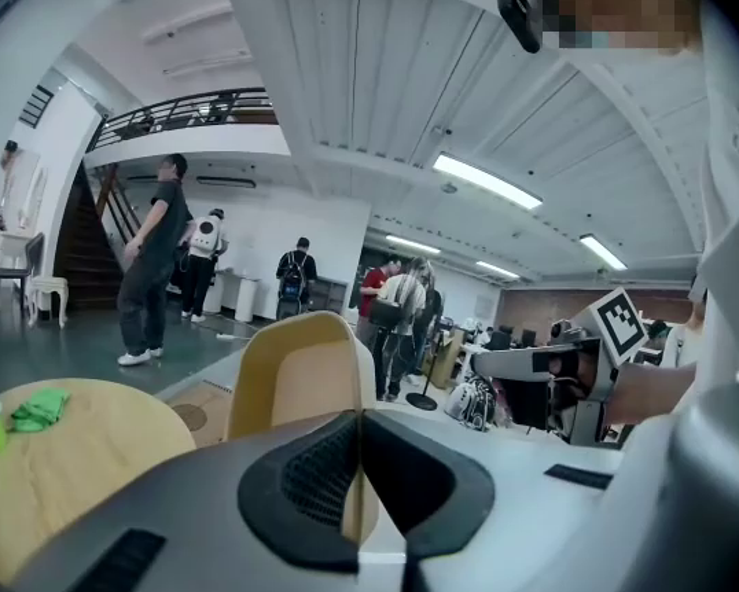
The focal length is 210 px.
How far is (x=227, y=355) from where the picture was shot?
1.675 metres

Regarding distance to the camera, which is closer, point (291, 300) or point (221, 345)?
point (221, 345)

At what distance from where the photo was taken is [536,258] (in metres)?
4.059

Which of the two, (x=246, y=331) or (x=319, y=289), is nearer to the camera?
(x=246, y=331)

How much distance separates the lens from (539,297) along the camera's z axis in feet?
15.285

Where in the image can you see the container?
(301, 383)

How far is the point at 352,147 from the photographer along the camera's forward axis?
7.719 ft

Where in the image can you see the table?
(48,466)

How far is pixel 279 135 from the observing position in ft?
7.222

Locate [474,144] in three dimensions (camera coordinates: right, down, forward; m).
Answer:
(1.116, -1.588, 1.817)

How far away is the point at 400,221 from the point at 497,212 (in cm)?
212.4

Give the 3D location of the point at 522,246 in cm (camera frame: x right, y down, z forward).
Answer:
(316.6, -105.5, 377.0)

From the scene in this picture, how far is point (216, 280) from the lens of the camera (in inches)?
115.63

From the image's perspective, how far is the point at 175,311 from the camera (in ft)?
7.549

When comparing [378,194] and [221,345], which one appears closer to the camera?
[221,345]

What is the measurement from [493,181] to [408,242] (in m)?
2.769

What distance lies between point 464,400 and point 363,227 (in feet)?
10.679

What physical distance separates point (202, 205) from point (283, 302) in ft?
8.902

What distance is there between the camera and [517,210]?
2659mm
